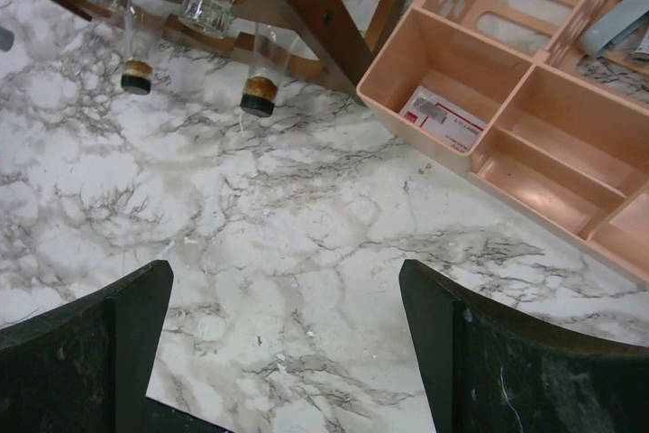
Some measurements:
**Question:** If the jaws kept going straight ahead, would they pass within 5cm of the labelled bottle at (275, 40)? Write 1 for yes and 0 for no.
**Answer:** 1

**Question:** The rack at (602, 148) sideways from the fingers: how far?
**Answer:** 20.1cm to the right

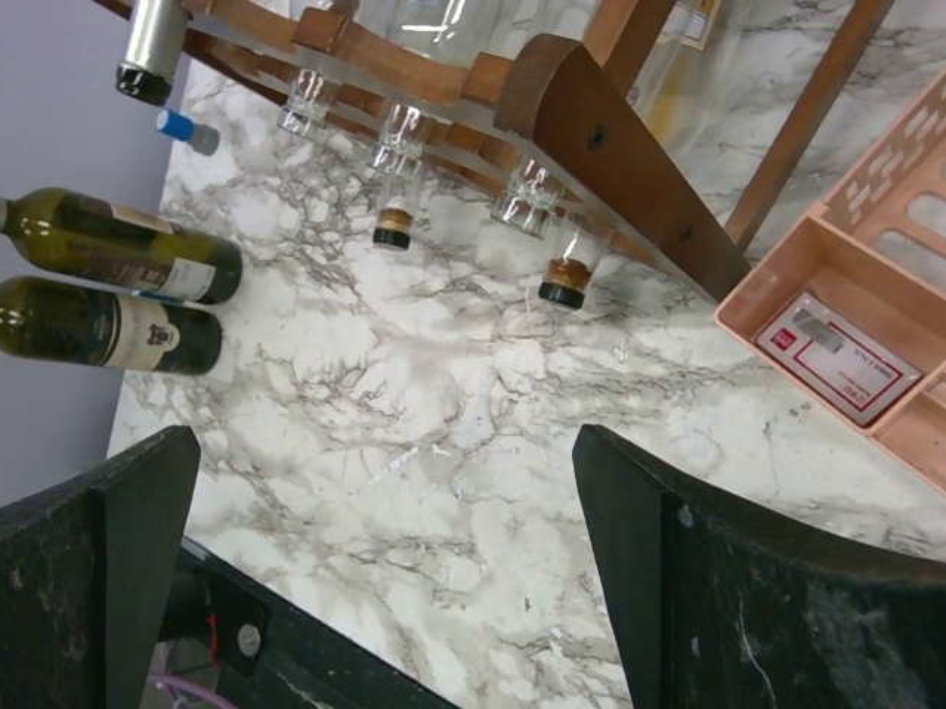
**Question:** The rack at (538, 107) sideways from the fingers: how far?
**Answer:** 4.1cm to the right

